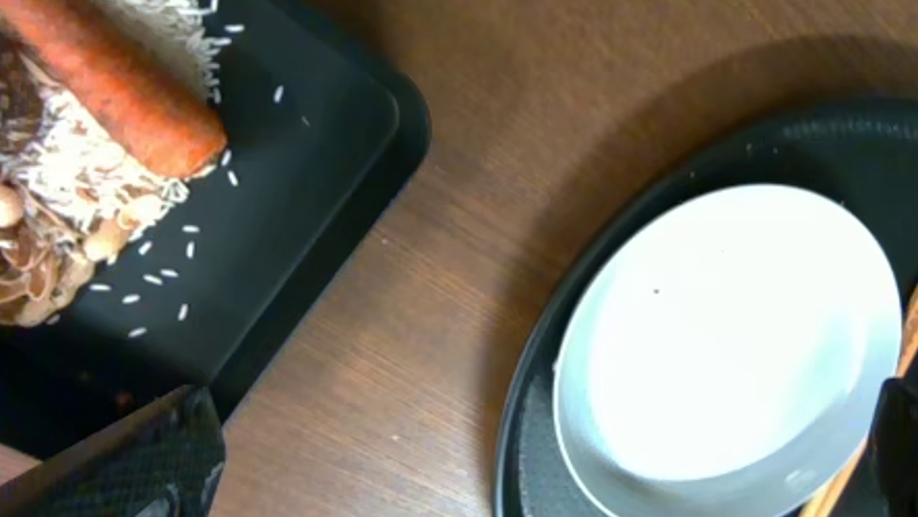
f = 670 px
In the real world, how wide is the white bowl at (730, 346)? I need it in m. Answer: Roughly 0.190 m.
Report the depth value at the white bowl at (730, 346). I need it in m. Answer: The depth is 0.343 m.
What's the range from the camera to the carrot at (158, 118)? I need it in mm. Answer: Looks like 227 mm.
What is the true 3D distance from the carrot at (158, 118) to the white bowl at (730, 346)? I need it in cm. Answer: Straight line: 27.5 cm.
